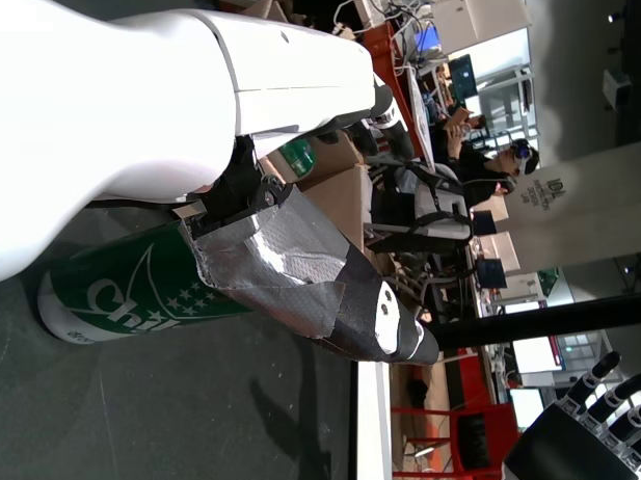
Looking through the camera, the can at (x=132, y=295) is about 18.9 cm away.
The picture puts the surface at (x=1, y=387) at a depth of 19.6 cm.
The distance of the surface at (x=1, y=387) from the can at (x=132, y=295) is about 7.9 cm.
